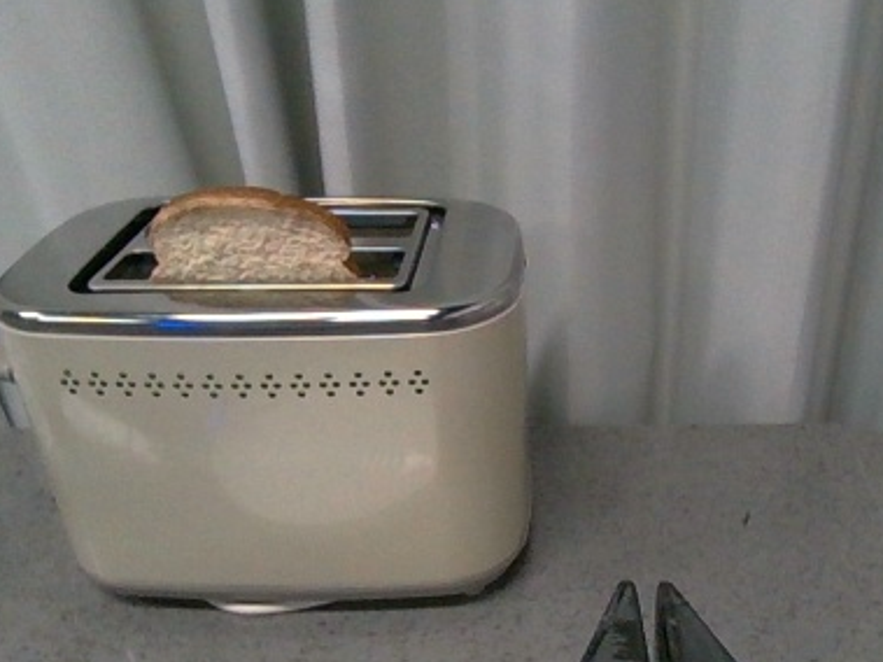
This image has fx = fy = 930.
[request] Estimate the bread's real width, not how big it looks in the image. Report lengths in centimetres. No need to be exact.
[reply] 5
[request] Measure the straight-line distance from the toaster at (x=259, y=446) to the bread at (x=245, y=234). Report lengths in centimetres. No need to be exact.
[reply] 10
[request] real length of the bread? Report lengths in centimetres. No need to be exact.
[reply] 9
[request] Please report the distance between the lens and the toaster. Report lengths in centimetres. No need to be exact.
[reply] 44
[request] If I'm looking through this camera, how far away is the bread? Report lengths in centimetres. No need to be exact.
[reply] 42
